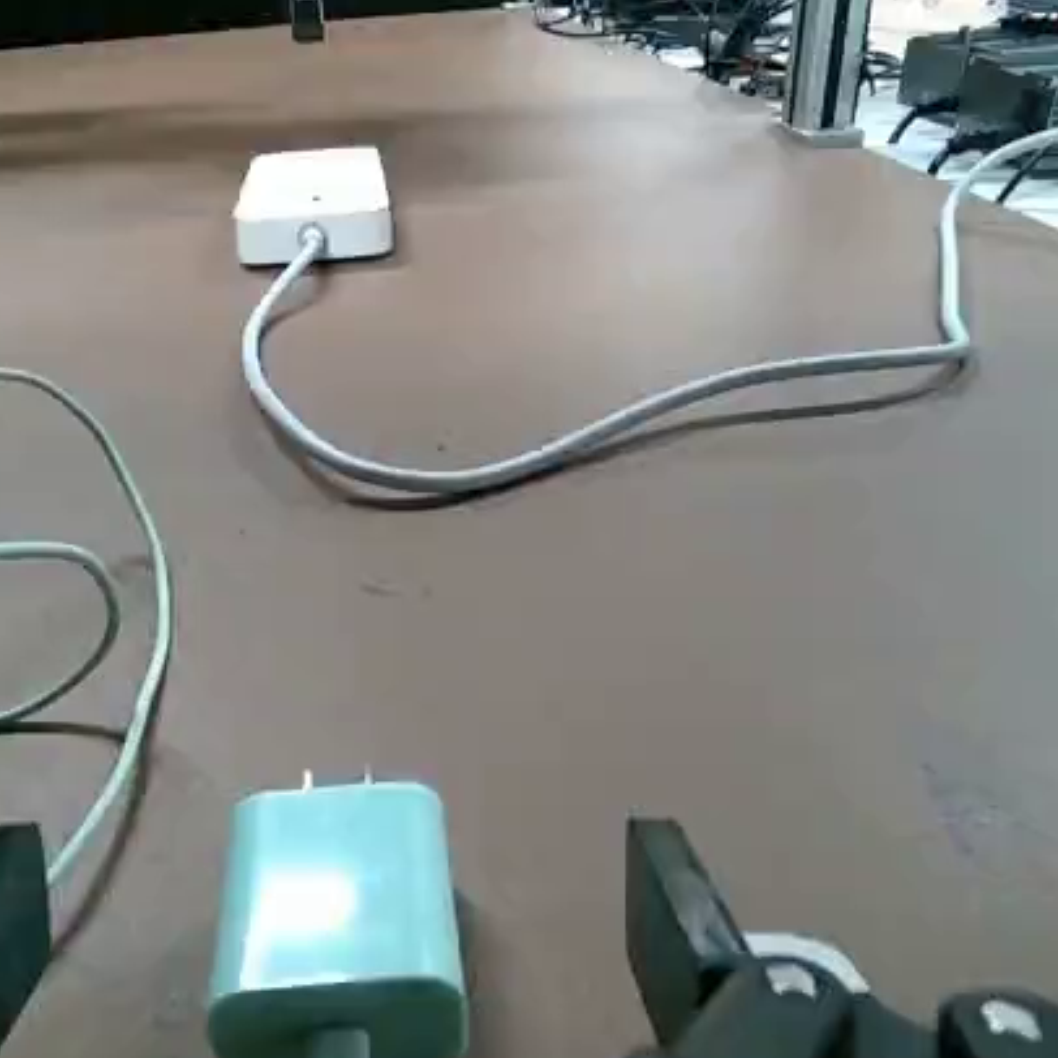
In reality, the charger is 4 cm wide.
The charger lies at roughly 17 cm from the camera.
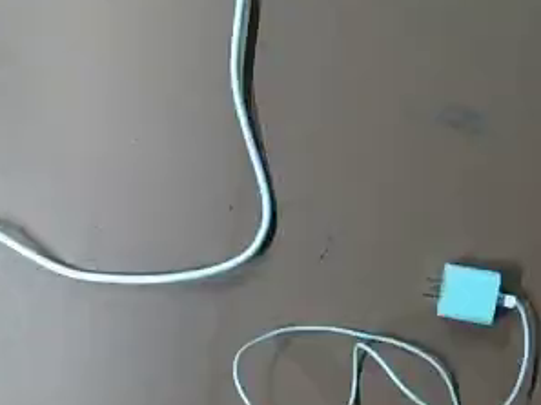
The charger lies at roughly 55 cm from the camera.
